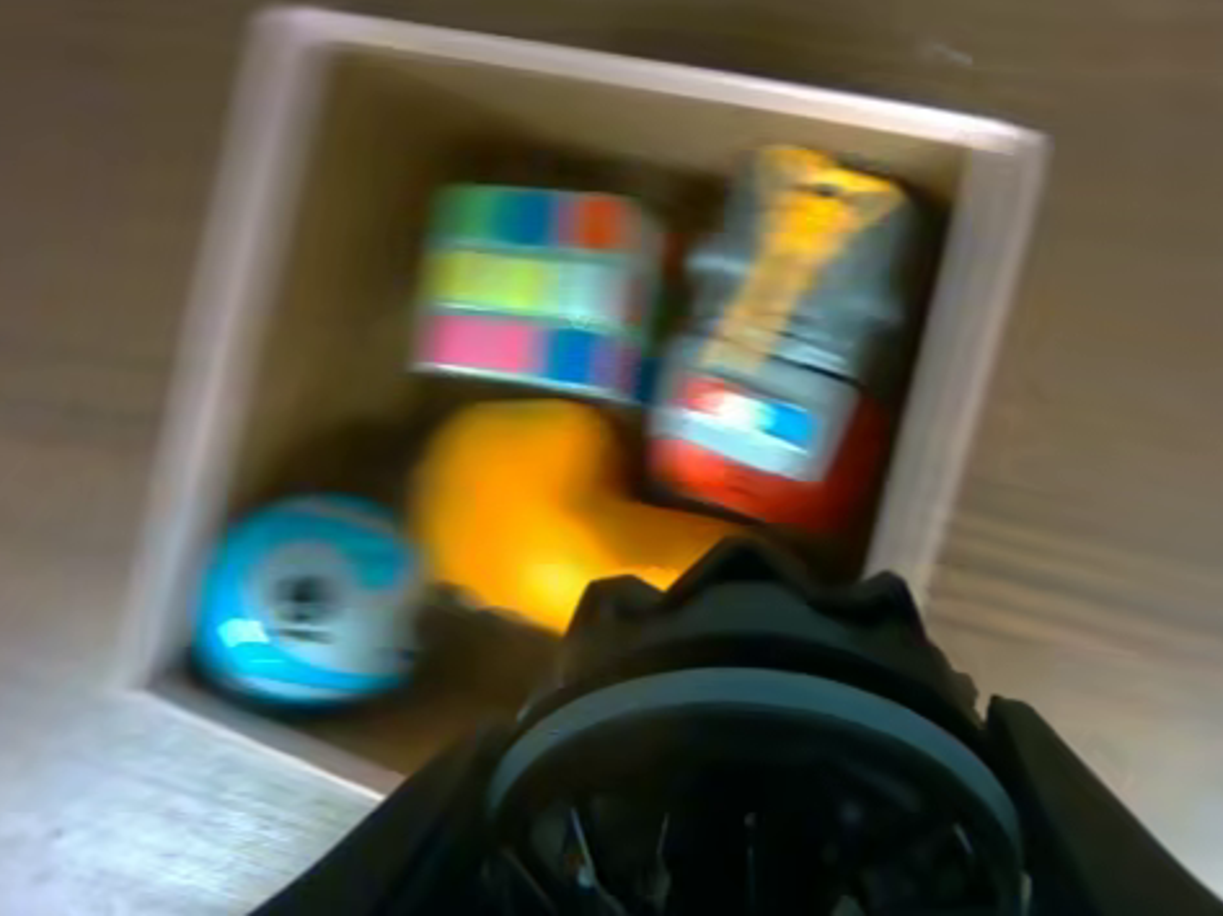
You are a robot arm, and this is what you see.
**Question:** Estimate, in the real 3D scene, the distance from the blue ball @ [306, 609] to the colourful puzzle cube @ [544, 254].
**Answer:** around 117 mm

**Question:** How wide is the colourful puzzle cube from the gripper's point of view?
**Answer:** around 70 mm

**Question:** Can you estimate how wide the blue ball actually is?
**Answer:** around 56 mm

